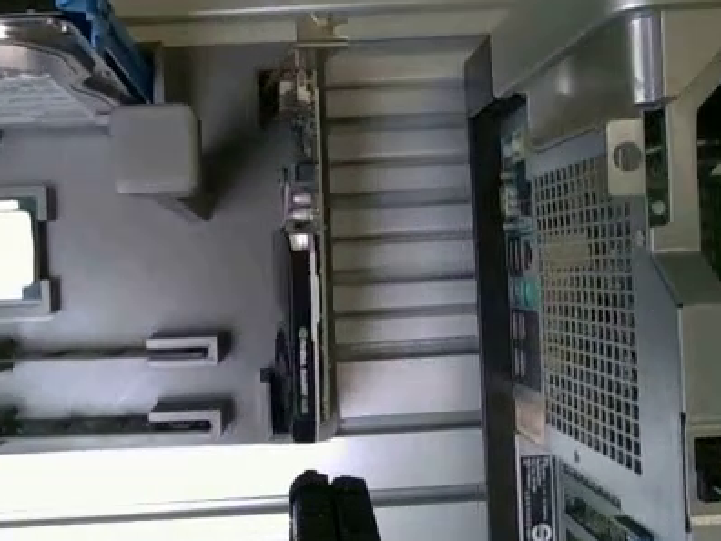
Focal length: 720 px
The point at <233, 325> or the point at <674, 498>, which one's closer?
It looks like the point at <674, 498> is nearer.
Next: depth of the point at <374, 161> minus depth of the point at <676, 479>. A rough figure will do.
The point at <374, 161> is 16 cm farther back.
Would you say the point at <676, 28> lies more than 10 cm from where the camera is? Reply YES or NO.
YES
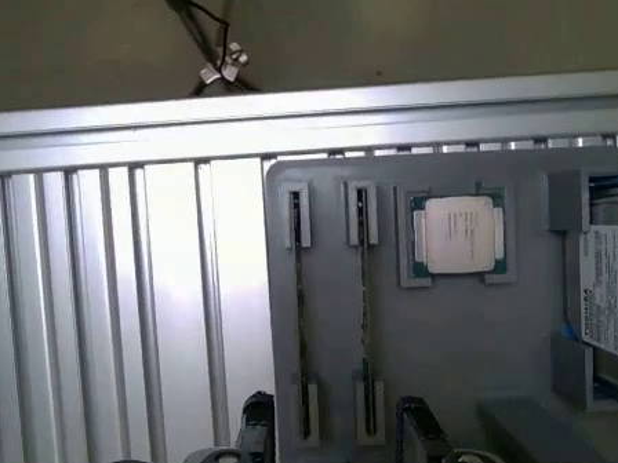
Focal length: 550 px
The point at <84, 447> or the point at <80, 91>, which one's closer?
It looks like the point at <84, 447> is nearer.
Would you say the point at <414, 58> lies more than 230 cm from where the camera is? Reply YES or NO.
NO
